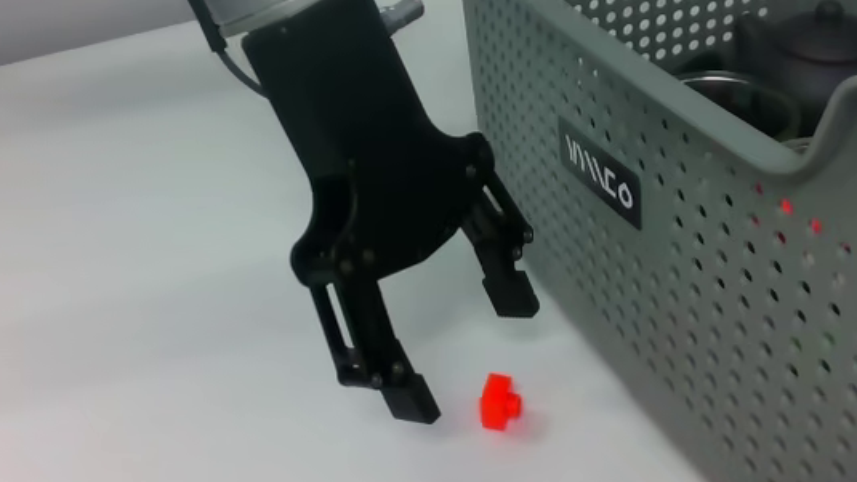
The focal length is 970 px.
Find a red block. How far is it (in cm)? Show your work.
Position in the image: (502, 404)
Opposite edges: (500, 373), (500, 431)
Apparent span = 431 - 373 = 58 px
Physical span ≈ 2.2 cm
Distance from the camera = focal length × physical span / apparent span = 970 × 2.2 / 58 = 36.8 cm
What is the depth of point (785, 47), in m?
0.511
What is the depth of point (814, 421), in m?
0.272
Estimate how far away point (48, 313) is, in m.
0.488
